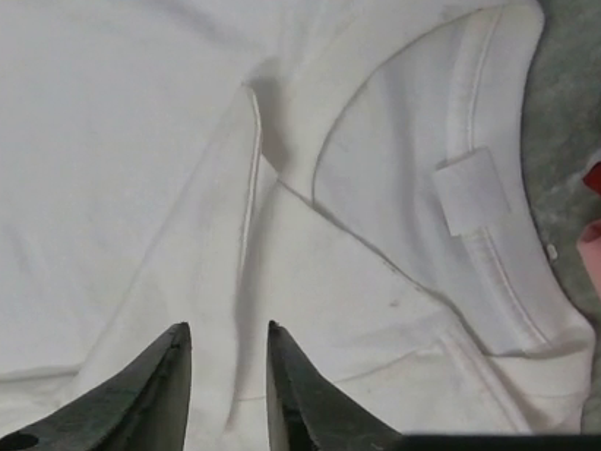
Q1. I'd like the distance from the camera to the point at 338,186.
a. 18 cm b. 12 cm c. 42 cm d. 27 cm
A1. d.

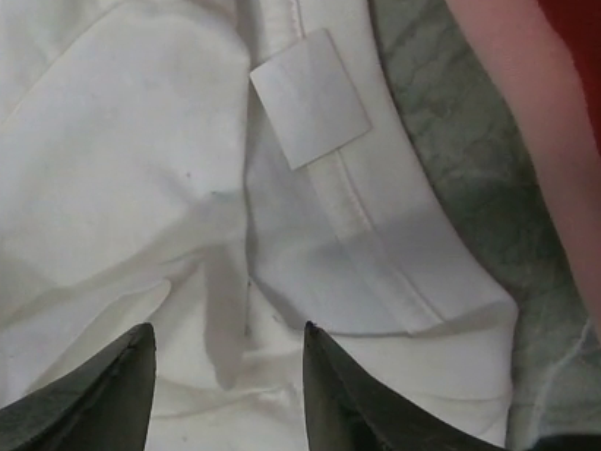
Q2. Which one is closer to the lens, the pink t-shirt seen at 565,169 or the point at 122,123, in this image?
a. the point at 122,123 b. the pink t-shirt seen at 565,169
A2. b.

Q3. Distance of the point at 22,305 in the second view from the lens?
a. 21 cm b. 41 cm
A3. a.

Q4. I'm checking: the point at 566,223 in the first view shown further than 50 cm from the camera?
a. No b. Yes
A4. a.

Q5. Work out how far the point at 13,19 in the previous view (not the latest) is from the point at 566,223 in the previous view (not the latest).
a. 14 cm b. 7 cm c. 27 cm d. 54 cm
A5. c.

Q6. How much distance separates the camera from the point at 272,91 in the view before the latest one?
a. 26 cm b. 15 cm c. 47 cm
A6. a.

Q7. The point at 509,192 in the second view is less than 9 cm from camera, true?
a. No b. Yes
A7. a.

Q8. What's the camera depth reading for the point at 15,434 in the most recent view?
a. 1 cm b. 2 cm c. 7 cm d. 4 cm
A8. c.

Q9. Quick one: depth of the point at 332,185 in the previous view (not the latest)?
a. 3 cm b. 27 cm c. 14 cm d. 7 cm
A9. b.

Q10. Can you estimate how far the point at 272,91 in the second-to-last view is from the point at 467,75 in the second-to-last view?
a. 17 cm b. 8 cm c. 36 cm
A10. b.

